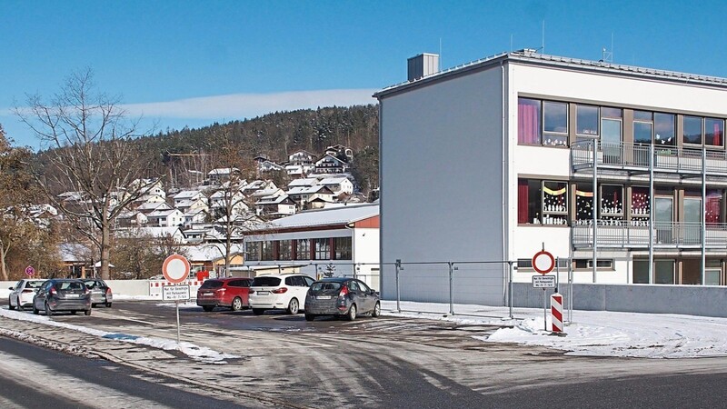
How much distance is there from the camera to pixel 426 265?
40.0 meters

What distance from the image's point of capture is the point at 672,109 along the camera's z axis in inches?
1575

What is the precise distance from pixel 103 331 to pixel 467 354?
12.1 meters

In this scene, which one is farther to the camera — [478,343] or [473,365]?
[478,343]

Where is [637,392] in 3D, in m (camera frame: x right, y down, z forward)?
(4.12, 2.82, 12.70)

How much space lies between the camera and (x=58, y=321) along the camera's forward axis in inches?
1222

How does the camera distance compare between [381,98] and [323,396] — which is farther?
[381,98]

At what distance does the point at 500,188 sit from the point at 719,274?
13.5 m

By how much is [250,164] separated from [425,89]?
19.4 m

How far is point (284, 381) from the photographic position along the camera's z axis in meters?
14.5

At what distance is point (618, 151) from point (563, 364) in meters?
23.7

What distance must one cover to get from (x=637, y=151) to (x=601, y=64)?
14.3 ft

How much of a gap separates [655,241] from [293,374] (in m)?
28.0

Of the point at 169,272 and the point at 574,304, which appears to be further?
the point at 574,304

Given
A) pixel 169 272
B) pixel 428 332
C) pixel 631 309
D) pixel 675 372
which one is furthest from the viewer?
pixel 631 309

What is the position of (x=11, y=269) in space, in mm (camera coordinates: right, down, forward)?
(-31279, 5771, 75000)

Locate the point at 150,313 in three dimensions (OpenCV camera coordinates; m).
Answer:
(-9.35, 4.76, 37.03)

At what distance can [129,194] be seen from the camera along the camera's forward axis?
6762cm

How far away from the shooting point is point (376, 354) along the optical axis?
61.6 ft

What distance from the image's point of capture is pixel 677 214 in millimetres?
40562

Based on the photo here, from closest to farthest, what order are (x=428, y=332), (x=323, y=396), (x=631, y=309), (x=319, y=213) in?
(x=323, y=396) → (x=428, y=332) → (x=631, y=309) → (x=319, y=213)

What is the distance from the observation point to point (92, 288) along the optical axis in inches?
1617

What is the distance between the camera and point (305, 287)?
34906mm
